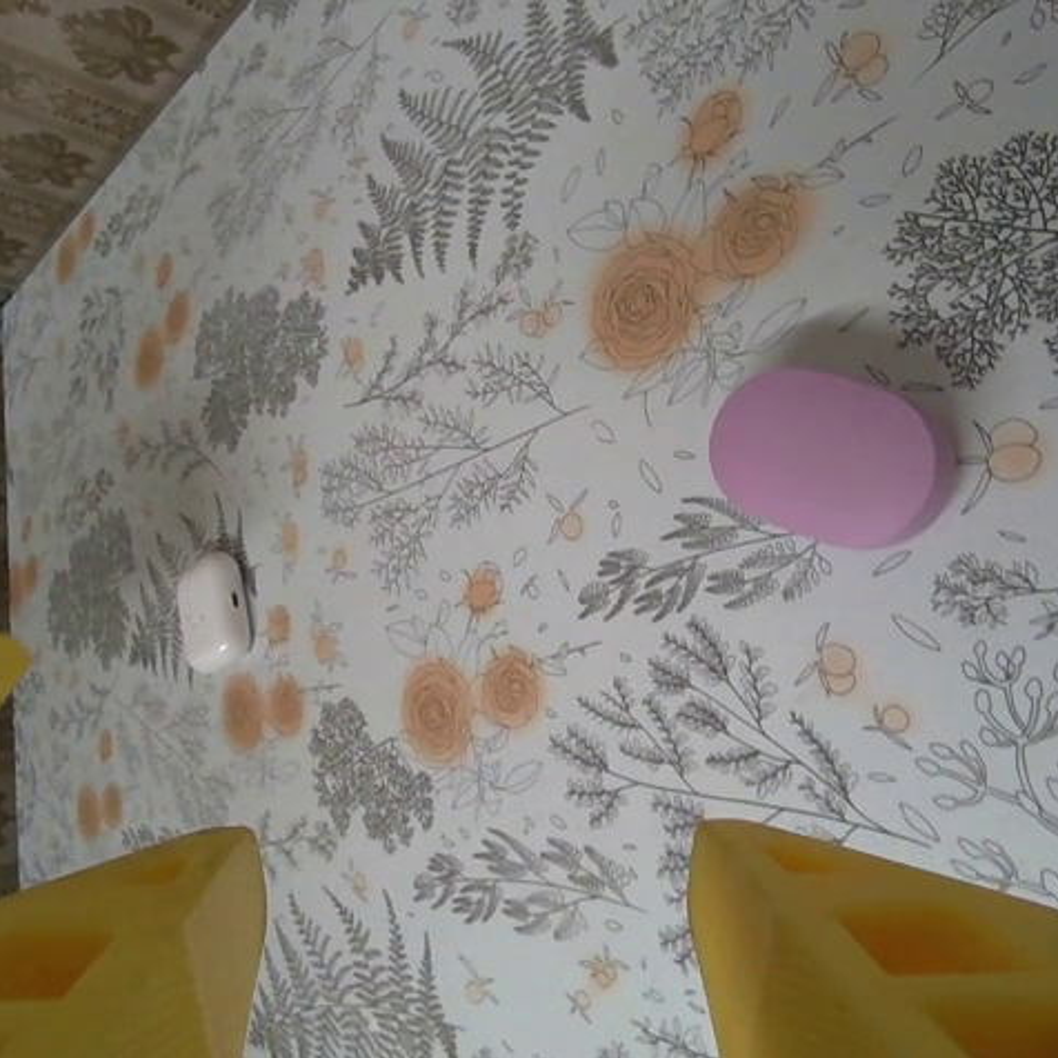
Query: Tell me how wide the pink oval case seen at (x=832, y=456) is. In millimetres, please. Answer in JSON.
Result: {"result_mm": 40}
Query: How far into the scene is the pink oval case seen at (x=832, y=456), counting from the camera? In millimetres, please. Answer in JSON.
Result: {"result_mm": 212}
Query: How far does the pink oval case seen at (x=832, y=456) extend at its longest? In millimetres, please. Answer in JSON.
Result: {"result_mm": 59}
